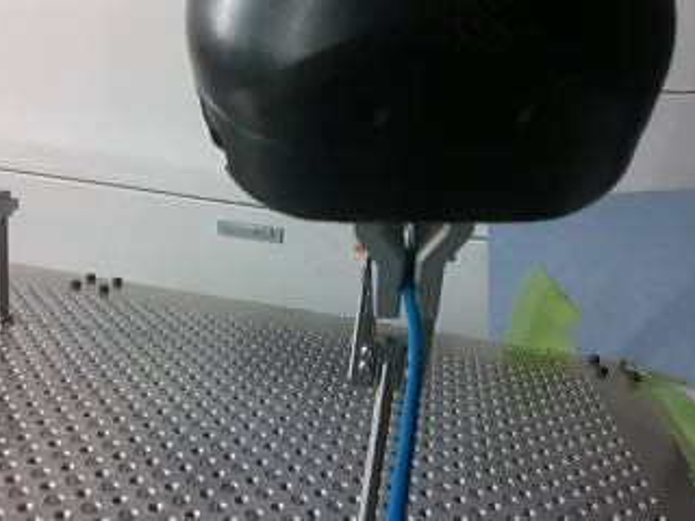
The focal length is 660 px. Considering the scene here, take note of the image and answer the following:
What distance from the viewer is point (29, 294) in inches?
25.34

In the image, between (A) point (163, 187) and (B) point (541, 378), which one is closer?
(B) point (541, 378)

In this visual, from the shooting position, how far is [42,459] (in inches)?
14.70

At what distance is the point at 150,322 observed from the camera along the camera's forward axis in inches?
23.95

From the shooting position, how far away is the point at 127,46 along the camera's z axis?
4.421ft

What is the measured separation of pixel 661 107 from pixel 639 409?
812 mm

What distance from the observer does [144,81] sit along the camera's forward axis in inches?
53.47

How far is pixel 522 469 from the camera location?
0.425 meters

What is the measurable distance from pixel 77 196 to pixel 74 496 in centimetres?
93.3

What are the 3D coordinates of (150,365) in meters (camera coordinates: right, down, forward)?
(-0.153, 0.082, 0.515)

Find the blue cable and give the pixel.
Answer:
[411, 367]

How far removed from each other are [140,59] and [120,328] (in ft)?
3.025

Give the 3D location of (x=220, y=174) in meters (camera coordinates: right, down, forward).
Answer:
(-0.251, -0.169, 1.312)

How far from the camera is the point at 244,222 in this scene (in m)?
1.152

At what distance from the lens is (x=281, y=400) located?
1.595 ft

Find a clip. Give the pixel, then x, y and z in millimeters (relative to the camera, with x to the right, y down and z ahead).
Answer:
(372, 376), at (10, 49, 274)

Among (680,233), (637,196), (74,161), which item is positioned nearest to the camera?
(680,233)

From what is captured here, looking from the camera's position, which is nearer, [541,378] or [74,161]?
[541,378]

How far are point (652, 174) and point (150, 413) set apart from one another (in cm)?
106.7
